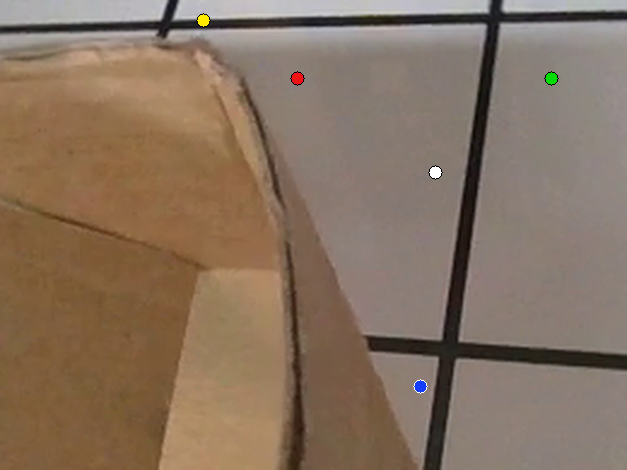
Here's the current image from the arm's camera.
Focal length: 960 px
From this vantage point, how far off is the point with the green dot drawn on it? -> 251 mm
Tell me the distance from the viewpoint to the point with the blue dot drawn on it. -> 215 mm
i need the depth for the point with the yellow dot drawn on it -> 293 mm
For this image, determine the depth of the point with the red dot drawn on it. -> 272 mm
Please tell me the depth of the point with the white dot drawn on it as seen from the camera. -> 244 mm
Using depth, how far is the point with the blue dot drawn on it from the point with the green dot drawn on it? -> 92 mm
